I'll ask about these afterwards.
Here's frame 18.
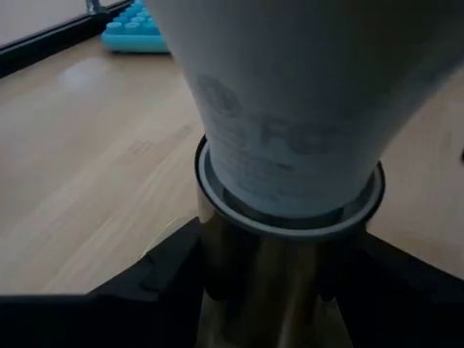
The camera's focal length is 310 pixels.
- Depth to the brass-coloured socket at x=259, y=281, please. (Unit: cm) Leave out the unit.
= 7.4
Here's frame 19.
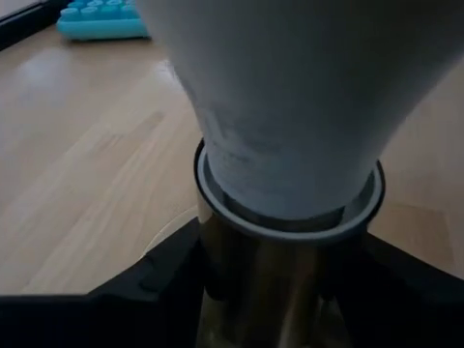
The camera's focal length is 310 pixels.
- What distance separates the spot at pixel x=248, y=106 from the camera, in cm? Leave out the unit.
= 4.7
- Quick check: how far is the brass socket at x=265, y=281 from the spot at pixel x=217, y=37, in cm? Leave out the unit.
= 5.5
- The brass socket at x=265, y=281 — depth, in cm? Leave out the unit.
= 7.4
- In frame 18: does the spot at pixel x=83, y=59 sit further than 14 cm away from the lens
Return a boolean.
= True
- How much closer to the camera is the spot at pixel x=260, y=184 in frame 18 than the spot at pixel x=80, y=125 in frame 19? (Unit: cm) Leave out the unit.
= 15.3
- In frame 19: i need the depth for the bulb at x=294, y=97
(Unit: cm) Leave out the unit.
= 4.4
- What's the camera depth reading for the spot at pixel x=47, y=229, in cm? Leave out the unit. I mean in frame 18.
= 16.3
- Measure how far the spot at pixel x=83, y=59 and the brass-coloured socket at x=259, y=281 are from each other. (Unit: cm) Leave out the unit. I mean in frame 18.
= 33.0
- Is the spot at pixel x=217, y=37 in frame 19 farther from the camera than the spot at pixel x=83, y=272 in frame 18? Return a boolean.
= False
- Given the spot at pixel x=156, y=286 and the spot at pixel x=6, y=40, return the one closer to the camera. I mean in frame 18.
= spot at pixel x=156, y=286
